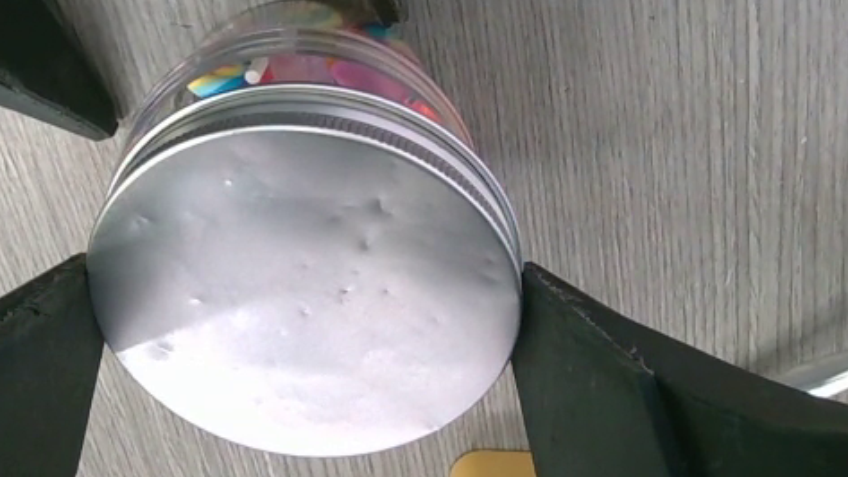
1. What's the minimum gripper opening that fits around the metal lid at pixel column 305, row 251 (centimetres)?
My estimate is 7.8 centimetres.
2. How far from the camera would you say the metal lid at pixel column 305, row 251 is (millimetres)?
It's about 123 millimetres away.
